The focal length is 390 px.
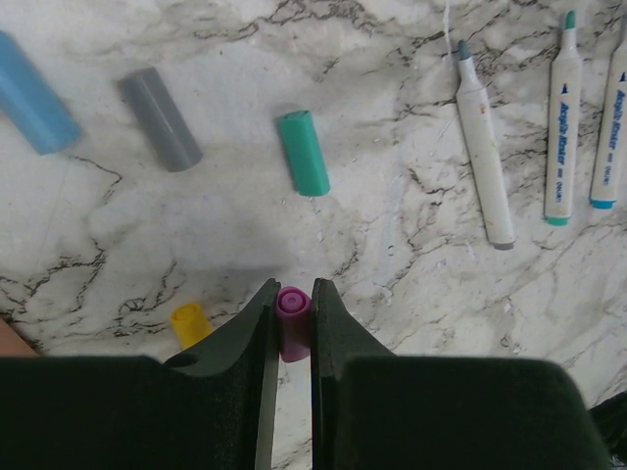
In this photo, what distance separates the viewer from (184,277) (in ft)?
0.48

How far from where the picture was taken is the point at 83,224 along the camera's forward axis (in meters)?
0.12

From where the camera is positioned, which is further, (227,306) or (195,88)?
(227,306)

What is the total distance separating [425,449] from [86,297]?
0.443 feet

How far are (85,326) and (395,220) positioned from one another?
0.438 ft

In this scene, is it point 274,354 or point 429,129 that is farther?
point 429,129

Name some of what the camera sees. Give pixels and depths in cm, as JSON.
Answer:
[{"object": "yellow cap", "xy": [188, 324], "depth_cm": 14.6}, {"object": "blue cap", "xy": [34, 93], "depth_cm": 10.1}, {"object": "magenta cap", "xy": [292, 306], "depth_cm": 12.4}, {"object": "teal cap", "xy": [302, 151], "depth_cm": 14.1}, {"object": "grey cap", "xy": [159, 117], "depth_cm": 11.7}]

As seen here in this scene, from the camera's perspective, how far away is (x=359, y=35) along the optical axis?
0.14 m

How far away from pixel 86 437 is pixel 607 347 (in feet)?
1.38

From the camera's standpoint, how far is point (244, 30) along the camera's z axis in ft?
0.41

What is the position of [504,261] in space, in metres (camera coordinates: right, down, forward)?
(0.112, 0.013, 0.229)

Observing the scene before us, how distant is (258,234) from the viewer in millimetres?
152

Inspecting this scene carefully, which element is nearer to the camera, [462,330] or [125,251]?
[125,251]

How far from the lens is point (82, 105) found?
0.11 meters

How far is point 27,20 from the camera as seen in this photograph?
10.1 cm

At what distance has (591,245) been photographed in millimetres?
266

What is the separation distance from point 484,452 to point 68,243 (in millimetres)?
134

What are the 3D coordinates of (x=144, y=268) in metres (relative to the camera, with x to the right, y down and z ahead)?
(-0.062, 0.010, 0.137)
